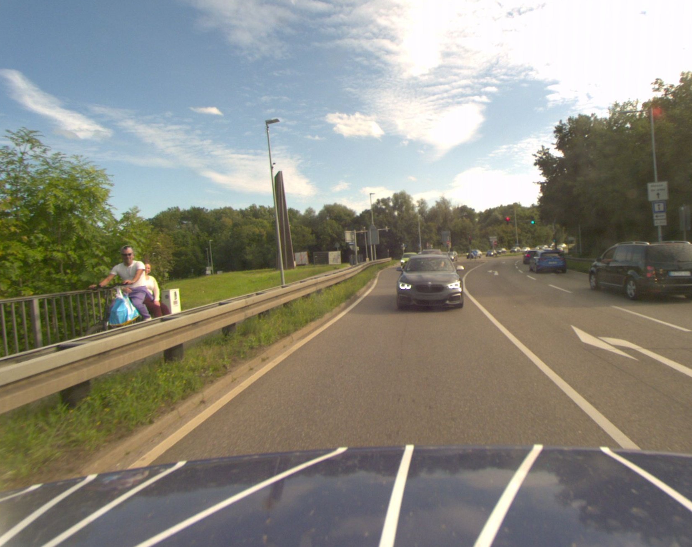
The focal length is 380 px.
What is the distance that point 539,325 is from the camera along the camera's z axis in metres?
7.53

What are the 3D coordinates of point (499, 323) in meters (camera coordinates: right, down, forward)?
(3.46, 1.13, 8.02)

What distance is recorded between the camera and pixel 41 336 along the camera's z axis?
22.3ft

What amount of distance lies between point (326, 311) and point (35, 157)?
6.02 metres

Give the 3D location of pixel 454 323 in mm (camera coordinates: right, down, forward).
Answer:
(2562, 1134, 8452)

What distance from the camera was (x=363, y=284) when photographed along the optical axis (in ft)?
52.1

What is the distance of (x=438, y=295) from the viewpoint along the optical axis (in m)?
10.1

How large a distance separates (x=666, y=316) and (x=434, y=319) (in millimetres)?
5249

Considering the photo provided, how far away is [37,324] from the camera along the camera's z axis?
6964 millimetres

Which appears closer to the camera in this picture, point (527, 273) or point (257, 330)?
point (257, 330)

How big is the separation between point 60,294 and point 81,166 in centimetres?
230

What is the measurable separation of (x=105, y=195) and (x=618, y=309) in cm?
1138

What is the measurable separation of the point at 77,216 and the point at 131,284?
1.73 meters

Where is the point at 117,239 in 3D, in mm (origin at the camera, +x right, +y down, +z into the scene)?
(-4679, -758, 9050)

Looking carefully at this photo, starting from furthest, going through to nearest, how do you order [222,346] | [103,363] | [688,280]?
[688,280]
[222,346]
[103,363]

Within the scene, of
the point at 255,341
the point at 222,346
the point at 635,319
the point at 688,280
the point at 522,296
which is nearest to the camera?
the point at 222,346

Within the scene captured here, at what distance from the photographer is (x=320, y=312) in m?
9.05

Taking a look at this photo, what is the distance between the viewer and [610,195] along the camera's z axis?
67.3 ft

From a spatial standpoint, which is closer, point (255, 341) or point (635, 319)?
point (255, 341)

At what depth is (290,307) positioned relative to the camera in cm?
817

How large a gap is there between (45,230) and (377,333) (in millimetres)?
6156

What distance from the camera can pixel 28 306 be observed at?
7513mm

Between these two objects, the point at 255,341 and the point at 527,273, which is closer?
the point at 255,341
